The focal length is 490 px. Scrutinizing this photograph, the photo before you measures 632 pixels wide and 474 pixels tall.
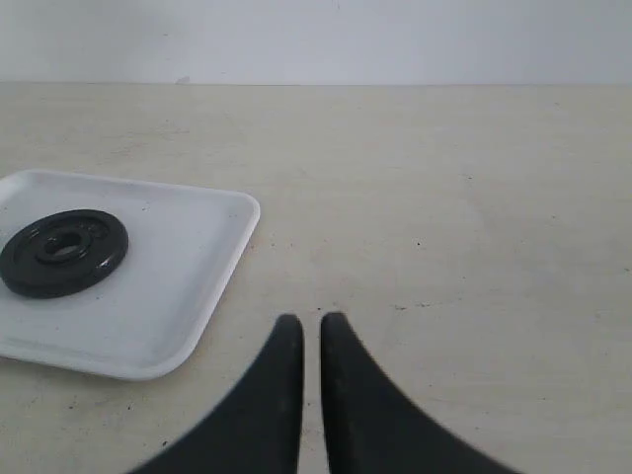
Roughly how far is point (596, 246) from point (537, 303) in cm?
9.0

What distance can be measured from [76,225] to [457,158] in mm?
363

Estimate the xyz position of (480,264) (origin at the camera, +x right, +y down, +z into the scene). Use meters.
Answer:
(0.128, 0.037, 0.375)

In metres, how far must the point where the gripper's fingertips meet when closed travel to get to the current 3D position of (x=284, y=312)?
0.224

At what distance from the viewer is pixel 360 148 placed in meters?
0.524

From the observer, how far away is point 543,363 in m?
0.303

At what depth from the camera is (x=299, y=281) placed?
1.195 feet

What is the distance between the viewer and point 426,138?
536 millimetres

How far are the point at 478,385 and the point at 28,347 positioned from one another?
0.288 metres

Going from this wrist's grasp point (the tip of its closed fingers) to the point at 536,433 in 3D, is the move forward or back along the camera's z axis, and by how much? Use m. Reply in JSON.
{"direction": "forward", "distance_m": 0.148}

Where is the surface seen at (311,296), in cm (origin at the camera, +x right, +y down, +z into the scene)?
(-0.2, 5.9, 35.2)

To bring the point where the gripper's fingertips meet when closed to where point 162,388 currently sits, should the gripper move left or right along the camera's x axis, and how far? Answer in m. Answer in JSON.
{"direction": "left", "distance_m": 0.093}

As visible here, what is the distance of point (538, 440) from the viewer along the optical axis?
0.869 ft

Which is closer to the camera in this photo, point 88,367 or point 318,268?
point 88,367

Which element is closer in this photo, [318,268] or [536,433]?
[536,433]

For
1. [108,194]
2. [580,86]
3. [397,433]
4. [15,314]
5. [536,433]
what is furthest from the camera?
[580,86]

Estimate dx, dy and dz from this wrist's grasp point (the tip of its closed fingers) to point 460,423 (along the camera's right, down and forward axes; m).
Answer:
(0.080, 0.082, 0.154)

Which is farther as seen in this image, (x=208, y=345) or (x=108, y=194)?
(x=108, y=194)

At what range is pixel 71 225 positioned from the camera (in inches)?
15.83

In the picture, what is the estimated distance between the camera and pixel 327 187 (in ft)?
1.526

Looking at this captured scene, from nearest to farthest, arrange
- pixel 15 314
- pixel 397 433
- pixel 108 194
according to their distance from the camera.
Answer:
1. pixel 397 433
2. pixel 15 314
3. pixel 108 194

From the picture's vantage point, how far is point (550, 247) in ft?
1.276

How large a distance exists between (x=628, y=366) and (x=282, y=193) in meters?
0.296

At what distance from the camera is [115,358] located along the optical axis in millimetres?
314

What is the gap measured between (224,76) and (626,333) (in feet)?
1.781

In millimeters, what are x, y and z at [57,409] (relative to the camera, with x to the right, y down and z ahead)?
(-150, 113, 286)

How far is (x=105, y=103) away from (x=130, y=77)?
6.9 centimetres
